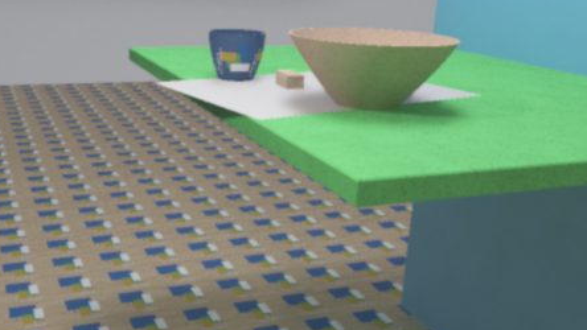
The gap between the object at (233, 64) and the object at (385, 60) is 10 centimetres.
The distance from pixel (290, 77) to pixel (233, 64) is 10 centimetres.
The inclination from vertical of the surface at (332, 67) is 37 deg.
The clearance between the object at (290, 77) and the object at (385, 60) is 6 centimetres.
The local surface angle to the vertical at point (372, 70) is 36 deg.
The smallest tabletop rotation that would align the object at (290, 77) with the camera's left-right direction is 69 deg.
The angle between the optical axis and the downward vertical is 74 deg.
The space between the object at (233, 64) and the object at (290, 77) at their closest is 4 centimetres.
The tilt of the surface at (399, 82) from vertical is 39 deg.
